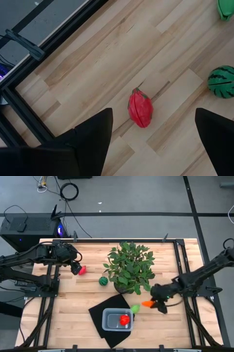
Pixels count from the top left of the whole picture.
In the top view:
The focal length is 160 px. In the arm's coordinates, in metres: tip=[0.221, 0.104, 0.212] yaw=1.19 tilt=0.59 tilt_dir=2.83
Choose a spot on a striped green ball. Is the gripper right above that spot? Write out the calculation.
Striped green ball: at (225, 81)
Spot straight below the gripper: (151, 124)
Gap right in the picture ≈ 0.132 m
Gap up in the picture ≈ 0.071 m
Picture right, in the arm's axes = (cos(yaw), sin(yaw)) = (cos(1.19), sin(1.19)) = (0.372, 0.928)
Picture up, in the arm's axes = (-sin(yaw), cos(yaw)) = (-0.928, 0.372)
Move = gap right * picture right + gap up * picture up = 0.132 * (0.372, 0.928) + 0.071 * (-0.928, 0.372) = (-0.017, 0.149) m
Goal = tip + move = (0.221, 0.104) + (-0.017, 0.149) = (0.204, 0.253) m
Distance to move = sqrt((-0.017)^2 + 0.149^2) = 0.150 m
Lined up (within 0.02 m)? 0.150 >= 0.02, so no
